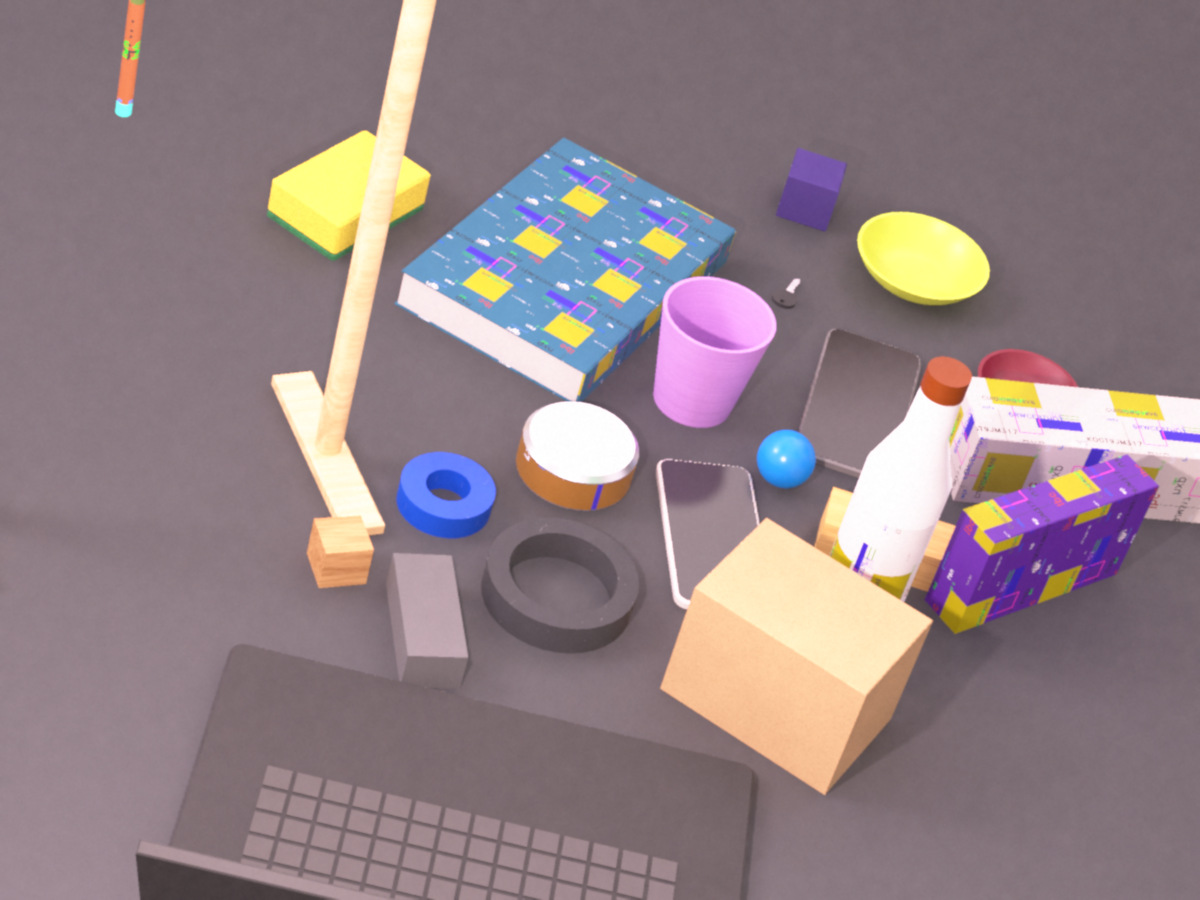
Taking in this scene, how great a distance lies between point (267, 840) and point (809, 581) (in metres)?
0.40

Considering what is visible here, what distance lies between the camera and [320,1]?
7.709 ft

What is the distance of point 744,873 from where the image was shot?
1721mm

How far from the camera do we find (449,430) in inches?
78.01

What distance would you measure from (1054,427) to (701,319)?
0.903ft

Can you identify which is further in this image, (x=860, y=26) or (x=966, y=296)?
(x=860, y=26)

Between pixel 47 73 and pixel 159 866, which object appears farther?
pixel 47 73

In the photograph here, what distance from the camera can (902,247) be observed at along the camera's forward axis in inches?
88.94

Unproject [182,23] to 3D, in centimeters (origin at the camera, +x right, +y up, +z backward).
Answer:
(-34.9, 35.6, -228.2)

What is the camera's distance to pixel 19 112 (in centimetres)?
214.5

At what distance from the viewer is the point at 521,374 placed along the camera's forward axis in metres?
2.04

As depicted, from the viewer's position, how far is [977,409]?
2.03 m

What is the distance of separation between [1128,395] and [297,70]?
733 millimetres

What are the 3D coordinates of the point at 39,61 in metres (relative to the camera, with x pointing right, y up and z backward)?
(-0.452, 0.313, -2.200)

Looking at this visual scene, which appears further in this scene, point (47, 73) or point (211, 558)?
point (47, 73)

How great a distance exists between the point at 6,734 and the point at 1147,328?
3.408 feet

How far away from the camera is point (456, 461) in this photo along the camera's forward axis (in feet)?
6.33
